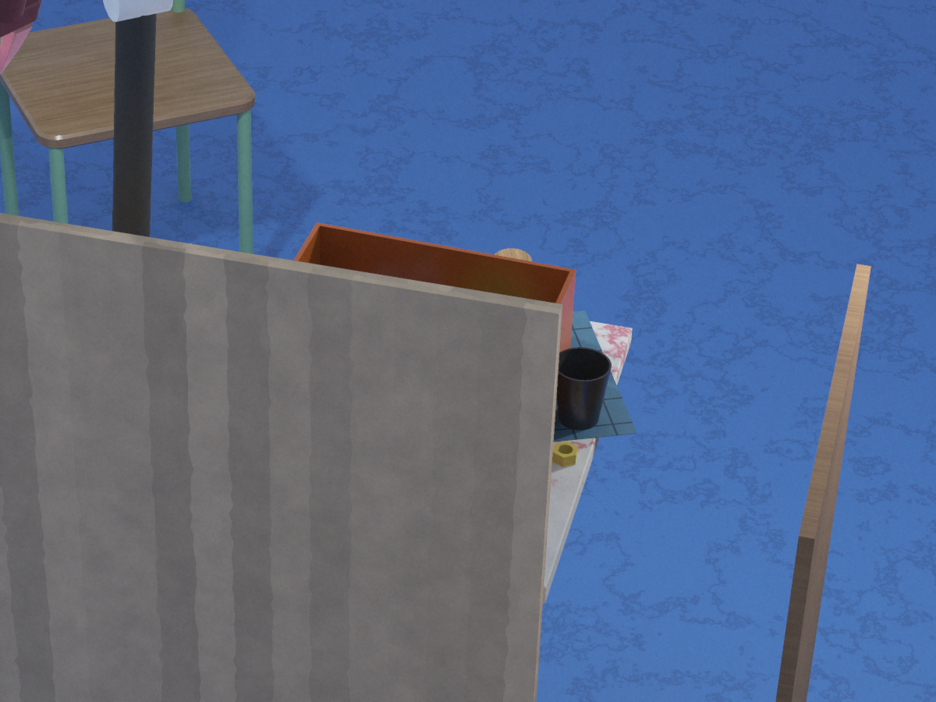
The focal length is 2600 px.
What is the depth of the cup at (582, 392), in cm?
360.2
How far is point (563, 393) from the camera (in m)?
3.569
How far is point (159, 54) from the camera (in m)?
5.178
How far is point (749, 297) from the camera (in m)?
5.368
